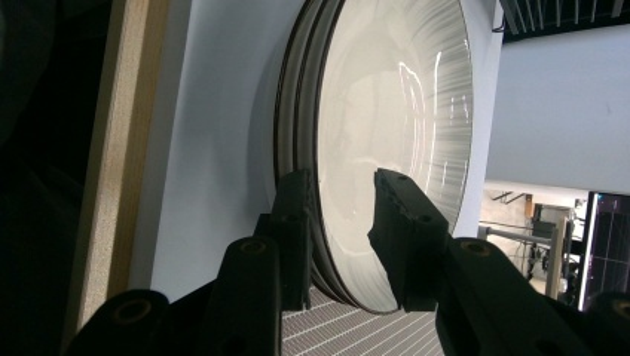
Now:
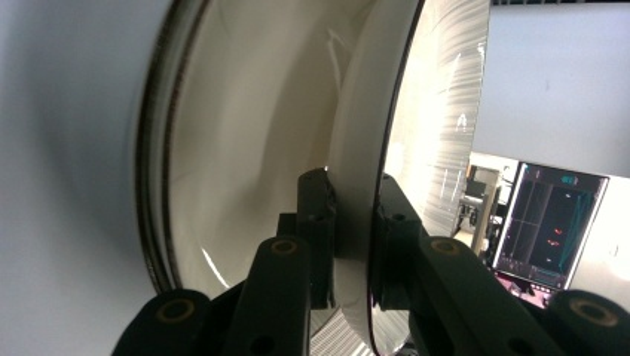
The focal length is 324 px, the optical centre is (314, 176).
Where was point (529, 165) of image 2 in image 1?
[603, 195]
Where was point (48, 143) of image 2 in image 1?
[210, 123]
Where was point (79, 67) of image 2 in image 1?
[228, 77]
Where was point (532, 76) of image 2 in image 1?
[589, 101]
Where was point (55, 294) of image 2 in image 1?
[207, 231]
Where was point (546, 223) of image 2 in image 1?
out of view
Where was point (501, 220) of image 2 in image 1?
[579, 258]
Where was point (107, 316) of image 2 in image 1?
hidden
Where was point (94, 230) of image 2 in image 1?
[229, 189]
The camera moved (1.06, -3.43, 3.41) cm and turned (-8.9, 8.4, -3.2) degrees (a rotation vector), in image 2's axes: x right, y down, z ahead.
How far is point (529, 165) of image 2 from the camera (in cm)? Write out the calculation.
In image 1: (603, 195)
Lens distortion: small
With the camera's turn undone = (603, 195) rotated by (8.9, -8.4, 3.2) degrees = (527, 158)
Parallax in y = 158 - 165 = -7 px, too small to triangulate
Depth by eye ≈ 169.6 cm
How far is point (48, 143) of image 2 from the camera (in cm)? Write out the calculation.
In image 1: (210, 123)
Lens distortion: small
With the camera's turn undone = (210, 123) rotated by (8.9, -8.4, 3.2) degrees = (154, 57)
Parallax in x = 154 - 48 = 106 px
Pixels from centre = 154 - 314 = -160 px
Depth = (focal length · move right - pixels from centre · move ahead) / parallax = (324 · 1.06 - (-160) · 3.41) / 106 = (343.44 - (-545.6)) / 106 = 889.04 / 106 = 8.4 cm
